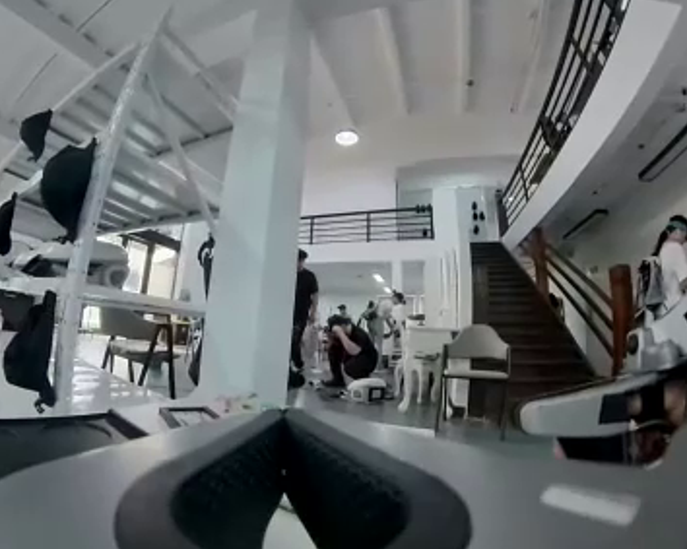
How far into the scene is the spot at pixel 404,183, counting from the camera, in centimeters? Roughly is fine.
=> I'd estimate 715 cm.
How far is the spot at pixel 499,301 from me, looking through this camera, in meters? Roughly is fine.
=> Maybe 4.40 m.
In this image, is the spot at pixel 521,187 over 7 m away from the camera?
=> No.
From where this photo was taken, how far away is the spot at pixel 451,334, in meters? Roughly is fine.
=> I'd say 2.57 m.
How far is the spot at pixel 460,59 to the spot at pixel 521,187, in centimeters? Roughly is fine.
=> Close to 277 cm.
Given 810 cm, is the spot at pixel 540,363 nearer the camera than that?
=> Yes.
